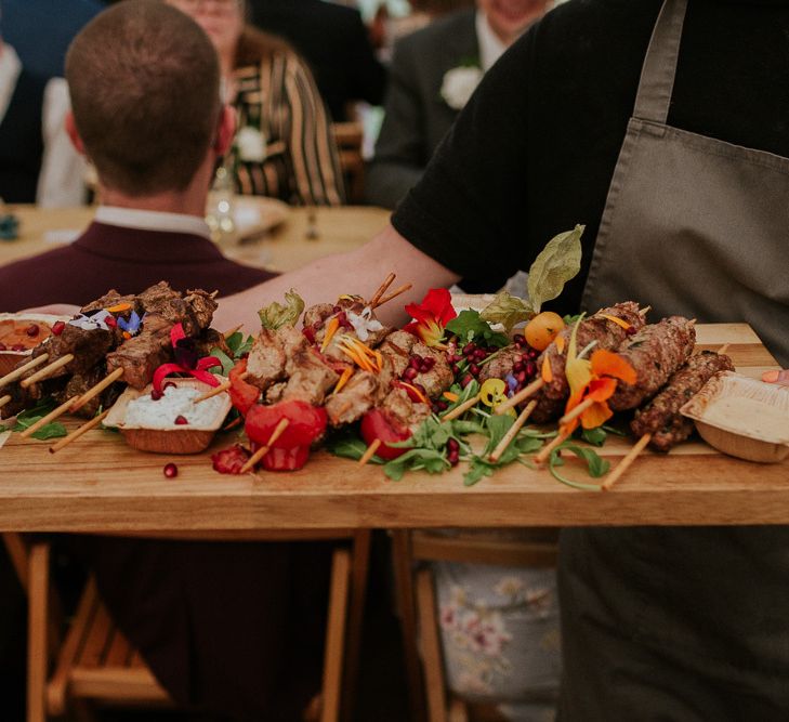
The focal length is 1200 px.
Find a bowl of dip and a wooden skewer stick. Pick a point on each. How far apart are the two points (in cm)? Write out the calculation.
Bowl of dip: at (169, 417), depth ≈ 86.4 cm
Wooden skewer stick: at (513, 430), depth ≈ 85.5 cm
Offset across the image ≈ 24.8 cm
Depth offset = 86.4 - 85.5 = 0.9 cm
Distance = √(offset across the image² + depth offset²) = √(24.8² + 0.9²) = 24.8 cm
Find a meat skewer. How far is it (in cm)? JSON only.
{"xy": [556, 356], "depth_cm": 87.6}
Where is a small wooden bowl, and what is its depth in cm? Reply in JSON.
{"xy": [169, 433], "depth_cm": 85.6}
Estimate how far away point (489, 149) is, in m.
1.050
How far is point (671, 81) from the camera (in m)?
0.989
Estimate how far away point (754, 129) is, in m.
0.971
